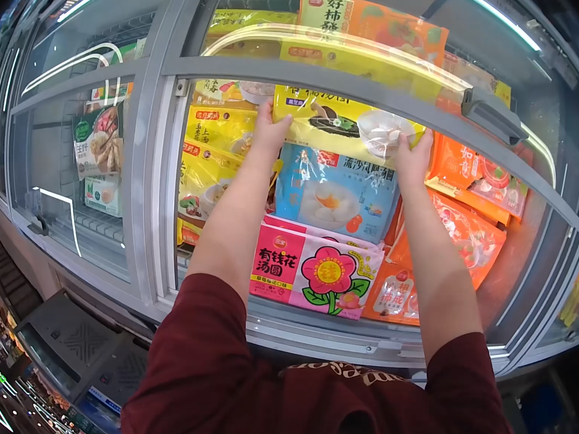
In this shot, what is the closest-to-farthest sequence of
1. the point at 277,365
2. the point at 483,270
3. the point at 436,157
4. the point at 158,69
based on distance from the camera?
1. the point at 158,69
2. the point at 277,365
3. the point at 436,157
4. the point at 483,270

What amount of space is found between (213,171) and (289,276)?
267 mm

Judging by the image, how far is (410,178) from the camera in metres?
0.330

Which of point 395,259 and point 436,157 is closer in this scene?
point 436,157

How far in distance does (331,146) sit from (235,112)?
0.232 metres

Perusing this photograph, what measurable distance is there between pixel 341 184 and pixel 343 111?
0.142 meters

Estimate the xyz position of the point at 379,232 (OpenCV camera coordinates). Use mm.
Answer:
(186, 30, 457)

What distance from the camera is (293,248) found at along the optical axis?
458 mm

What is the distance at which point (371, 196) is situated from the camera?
0.437 m

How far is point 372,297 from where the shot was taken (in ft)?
1.516

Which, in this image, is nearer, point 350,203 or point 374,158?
point 374,158

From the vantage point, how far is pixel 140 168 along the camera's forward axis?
0.714 ft

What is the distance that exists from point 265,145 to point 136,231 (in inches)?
9.03

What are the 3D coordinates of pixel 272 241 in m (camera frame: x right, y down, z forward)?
(-0.033, 0.048, 0.460)

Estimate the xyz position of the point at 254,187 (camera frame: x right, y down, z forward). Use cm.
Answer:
(-4.8, -4.1, 32.2)

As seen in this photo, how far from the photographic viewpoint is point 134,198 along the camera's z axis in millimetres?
229

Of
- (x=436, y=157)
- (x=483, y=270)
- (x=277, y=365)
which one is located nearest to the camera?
(x=277, y=365)

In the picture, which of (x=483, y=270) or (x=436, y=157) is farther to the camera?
(x=483, y=270)

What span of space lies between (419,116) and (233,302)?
0.257 meters

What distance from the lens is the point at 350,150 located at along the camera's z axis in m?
0.409

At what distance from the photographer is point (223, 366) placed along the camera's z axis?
0.168 metres

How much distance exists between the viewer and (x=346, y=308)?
46.1 cm

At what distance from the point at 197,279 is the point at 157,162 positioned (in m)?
0.138
